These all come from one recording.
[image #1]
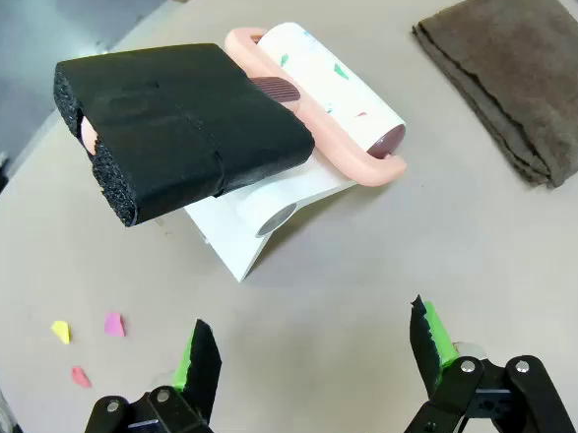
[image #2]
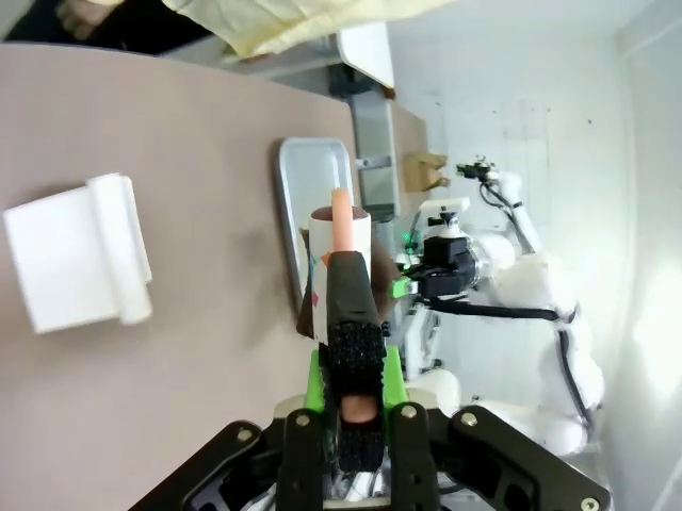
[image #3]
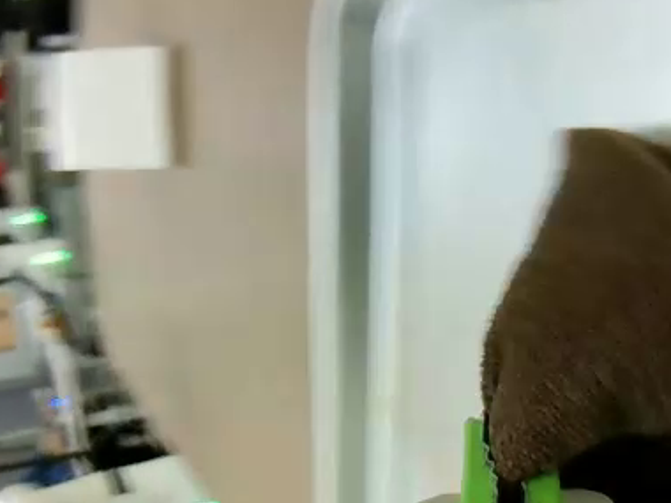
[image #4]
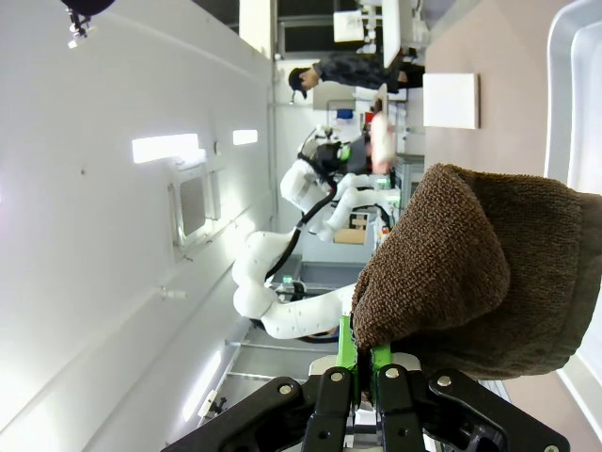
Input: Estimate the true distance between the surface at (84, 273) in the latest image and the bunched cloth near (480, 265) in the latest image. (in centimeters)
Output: around 206.8cm
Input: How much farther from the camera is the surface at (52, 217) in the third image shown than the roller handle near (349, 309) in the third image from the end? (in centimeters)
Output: 212.5cm
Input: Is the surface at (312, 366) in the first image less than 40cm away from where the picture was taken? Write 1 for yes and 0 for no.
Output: 1
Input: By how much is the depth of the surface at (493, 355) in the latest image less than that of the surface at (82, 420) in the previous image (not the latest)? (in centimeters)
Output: 215.6cm
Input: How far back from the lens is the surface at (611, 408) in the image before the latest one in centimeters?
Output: around 11.2cm
